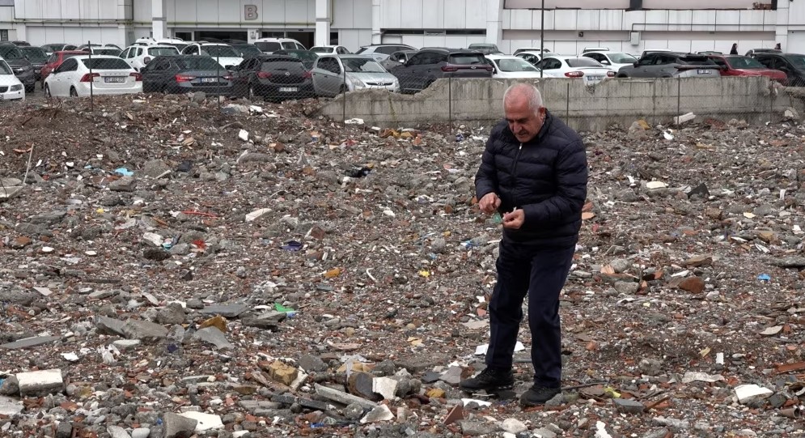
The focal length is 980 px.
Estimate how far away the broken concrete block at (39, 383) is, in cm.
568.8
